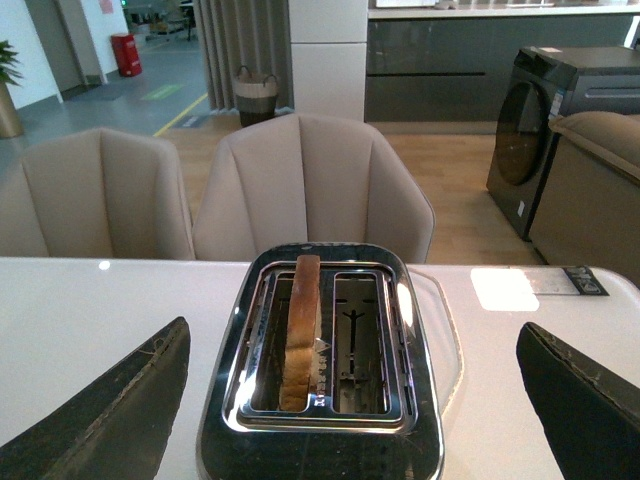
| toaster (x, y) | <320, 454> |
